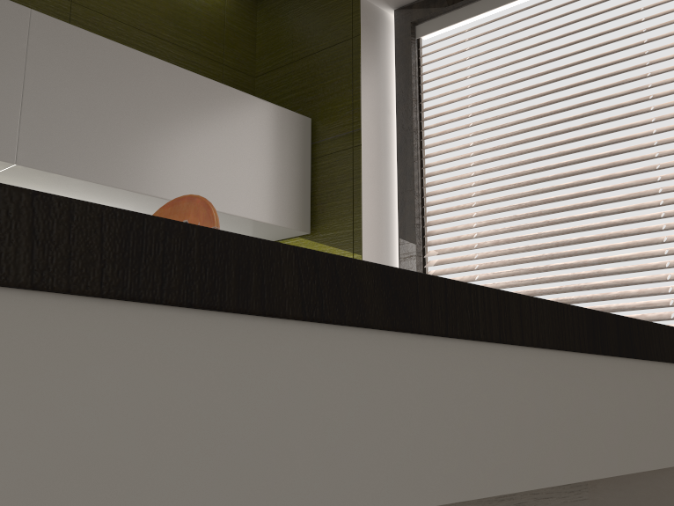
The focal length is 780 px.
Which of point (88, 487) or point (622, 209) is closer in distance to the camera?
point (88, 487)

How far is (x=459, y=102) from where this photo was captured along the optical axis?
11.8 meters

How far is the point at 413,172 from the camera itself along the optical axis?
8.87ft

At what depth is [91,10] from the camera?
2612 millimetres

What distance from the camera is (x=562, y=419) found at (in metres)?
0.84

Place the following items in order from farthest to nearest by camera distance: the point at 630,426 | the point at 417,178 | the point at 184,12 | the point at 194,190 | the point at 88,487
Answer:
1. the point at 184,12
2. the point at 417,178
3. the point at 194,190
4. the point at 630,426
5. the point at 88,487

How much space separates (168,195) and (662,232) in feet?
36.3

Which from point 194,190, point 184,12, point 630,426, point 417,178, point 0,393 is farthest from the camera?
point 184,12

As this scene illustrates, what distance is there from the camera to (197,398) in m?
0.49

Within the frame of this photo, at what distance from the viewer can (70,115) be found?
6.97ft

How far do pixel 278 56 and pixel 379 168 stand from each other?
680 mm

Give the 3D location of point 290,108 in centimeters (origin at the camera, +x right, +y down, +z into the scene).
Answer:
(-17, -55, 295)

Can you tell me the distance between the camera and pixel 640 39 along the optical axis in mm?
12532

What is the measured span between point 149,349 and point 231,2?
284 centimetres

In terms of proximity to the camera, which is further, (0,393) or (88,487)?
(88,487)

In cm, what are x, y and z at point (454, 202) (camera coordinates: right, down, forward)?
(175, -75, 1151)

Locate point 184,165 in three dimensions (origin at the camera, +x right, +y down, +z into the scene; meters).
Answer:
(-0.46, -0.27, 2.39)

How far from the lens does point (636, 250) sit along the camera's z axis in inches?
463

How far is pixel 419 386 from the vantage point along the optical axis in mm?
663

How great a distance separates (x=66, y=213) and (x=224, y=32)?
275 cm

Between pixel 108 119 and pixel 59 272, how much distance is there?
1886mm

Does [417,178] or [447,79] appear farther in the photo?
[447,79]

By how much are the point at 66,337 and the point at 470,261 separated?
438 inches
